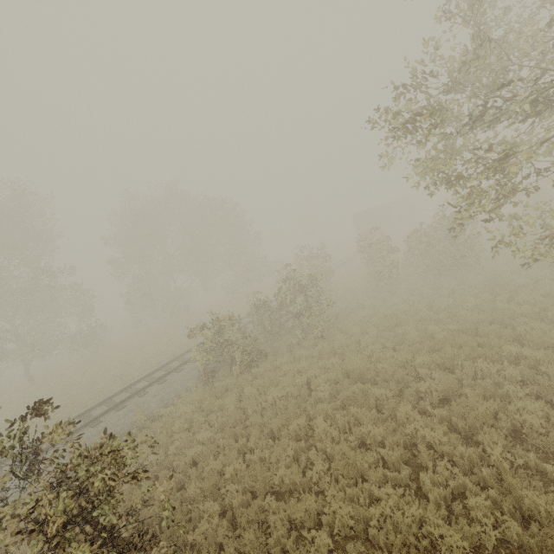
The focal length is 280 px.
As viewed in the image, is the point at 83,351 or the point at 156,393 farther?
the point at 83,351

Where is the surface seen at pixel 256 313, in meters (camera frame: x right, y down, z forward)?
(-1.15, 2.08, 15.62)

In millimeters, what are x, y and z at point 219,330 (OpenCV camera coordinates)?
(-2739, 2533, 13180)

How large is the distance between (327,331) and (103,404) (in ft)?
39.1

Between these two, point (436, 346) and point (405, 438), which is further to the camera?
point (436, 346)

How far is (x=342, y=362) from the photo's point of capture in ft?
37.0

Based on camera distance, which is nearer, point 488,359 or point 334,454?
point 334,454

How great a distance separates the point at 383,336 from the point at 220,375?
26.0 feet

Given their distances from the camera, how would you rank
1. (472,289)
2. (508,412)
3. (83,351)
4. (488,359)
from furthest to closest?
(83,351), (472,289), (488,359), (508,412)

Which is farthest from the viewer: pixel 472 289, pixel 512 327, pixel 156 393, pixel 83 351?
pixel 83 351

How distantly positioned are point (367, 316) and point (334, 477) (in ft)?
31.2

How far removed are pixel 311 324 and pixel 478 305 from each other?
325 inches

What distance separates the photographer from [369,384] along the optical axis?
9.19m

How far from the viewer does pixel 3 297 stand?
19531 millimetres

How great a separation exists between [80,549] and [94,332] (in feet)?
87.2

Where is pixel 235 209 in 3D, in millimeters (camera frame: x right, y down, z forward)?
(-4875, -8057, 32844)

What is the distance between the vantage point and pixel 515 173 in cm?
626

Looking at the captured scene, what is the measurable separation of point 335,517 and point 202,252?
2632 cm

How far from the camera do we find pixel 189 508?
709 centimetres

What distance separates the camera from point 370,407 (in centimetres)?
823

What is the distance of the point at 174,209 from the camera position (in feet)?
98.6

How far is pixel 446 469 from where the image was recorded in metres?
5.77

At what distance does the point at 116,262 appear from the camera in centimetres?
2697
